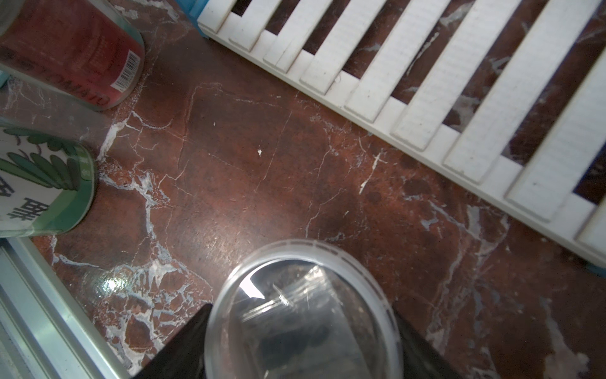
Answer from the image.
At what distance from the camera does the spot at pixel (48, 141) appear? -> around 162 mm
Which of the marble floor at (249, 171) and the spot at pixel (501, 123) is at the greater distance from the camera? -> the marble floor at (249, 171)
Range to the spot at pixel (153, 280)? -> around 160 mm
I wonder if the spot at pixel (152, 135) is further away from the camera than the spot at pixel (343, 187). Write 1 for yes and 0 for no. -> 1
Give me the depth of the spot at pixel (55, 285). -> around 180 mm
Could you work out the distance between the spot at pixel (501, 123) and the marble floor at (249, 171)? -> around 146 mm
